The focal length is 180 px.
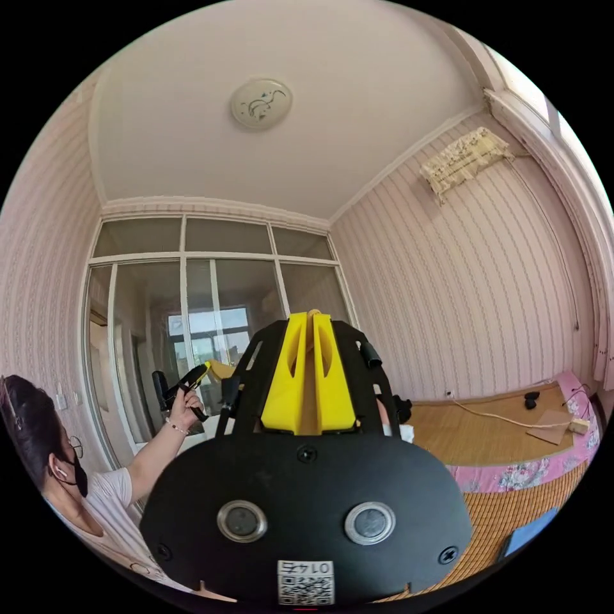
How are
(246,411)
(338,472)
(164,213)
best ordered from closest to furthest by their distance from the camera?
(338,472), (246,411), (164,213)

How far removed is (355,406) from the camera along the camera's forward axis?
6.2cm

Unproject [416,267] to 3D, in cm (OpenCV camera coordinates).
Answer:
(97.6, -41.6, 143.6)

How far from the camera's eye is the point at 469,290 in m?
1.079

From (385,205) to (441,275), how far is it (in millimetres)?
909

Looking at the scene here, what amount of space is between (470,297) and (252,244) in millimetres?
2063

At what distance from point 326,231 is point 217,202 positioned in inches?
54.40

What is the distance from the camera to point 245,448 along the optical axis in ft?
0.146

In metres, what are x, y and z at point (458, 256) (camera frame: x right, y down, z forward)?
(1.207, -0.462, 1.107)

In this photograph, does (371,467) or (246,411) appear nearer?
(371,467)

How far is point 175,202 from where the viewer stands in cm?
124.6

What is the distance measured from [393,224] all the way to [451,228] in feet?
1.904

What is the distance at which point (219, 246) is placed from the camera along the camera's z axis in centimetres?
152.8

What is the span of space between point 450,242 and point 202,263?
2154 millimetres

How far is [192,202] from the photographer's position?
1.346 meters

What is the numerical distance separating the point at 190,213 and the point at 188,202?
135mm

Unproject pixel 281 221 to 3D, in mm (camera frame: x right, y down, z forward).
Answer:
(-312, -1051, 1892)

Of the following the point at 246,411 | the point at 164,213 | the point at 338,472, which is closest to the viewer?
the point at 338,472

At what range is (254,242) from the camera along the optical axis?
1.730 meters

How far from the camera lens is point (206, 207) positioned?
4.706ft

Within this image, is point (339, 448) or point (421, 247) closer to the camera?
point (339, 448)

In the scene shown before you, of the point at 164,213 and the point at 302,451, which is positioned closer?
the point at 302,451

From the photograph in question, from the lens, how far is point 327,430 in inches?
2.21
